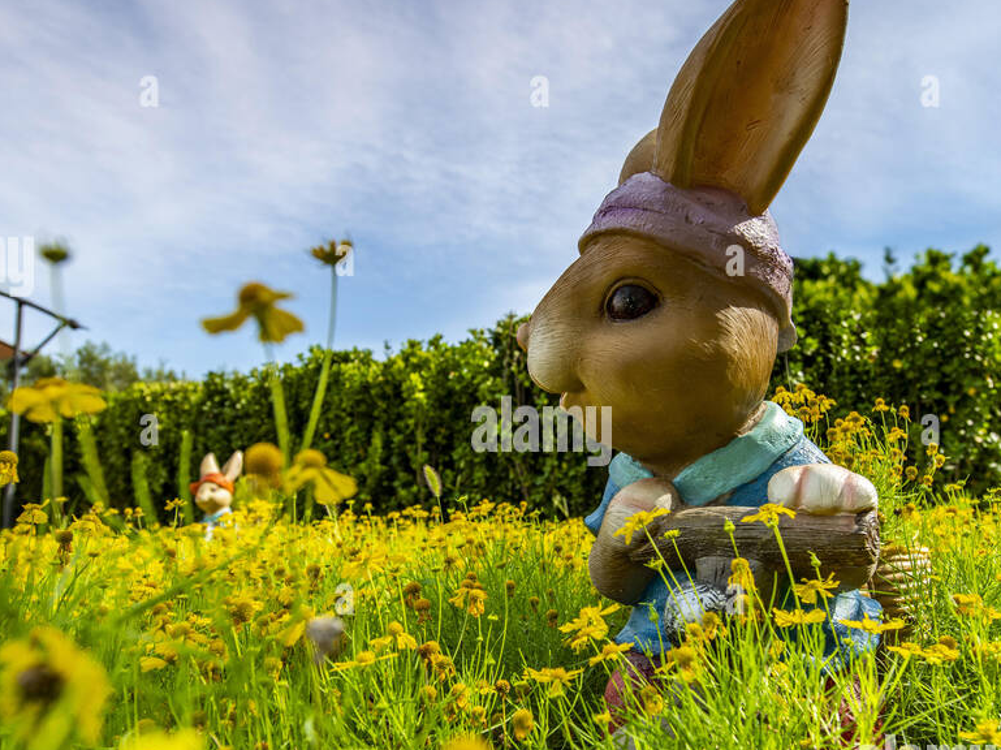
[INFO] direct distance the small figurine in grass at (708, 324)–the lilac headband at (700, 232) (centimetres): 5.5
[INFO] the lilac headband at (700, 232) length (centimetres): 11.9
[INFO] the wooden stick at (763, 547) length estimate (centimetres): 13.3
